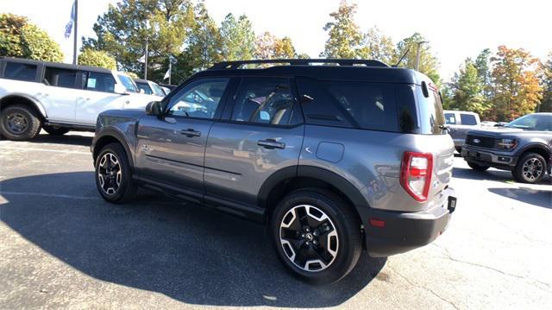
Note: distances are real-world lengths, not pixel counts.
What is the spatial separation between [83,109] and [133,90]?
137 cm

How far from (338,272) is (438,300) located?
87cm

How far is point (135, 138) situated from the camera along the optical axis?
453 cm

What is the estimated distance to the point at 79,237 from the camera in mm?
3678

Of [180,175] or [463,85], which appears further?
[463,85]

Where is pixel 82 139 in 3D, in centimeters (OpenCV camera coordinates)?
(-551, -44, 1030)

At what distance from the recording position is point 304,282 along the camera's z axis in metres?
3.17

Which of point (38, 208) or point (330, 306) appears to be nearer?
point (330, 306)

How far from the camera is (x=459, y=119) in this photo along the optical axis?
14586mm

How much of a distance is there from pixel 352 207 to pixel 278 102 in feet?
4.00

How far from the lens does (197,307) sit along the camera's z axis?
2.69 m

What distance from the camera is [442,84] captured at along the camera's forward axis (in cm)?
5206

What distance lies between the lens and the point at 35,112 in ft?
28.8

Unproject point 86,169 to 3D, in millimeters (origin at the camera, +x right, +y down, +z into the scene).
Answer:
(-3447, 267, 6594)

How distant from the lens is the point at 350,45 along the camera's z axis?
34281mm

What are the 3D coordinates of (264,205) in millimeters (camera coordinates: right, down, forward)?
(-111, 479, 3465)

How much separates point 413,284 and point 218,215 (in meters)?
2.47

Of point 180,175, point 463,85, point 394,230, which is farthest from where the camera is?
point 463,85

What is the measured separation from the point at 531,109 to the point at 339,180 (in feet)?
177

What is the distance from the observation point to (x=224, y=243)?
12.5 ft

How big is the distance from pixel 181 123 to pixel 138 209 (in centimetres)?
140

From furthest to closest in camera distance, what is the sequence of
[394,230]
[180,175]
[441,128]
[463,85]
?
[463,85] → [180,175] → [441,128] → [394,230]
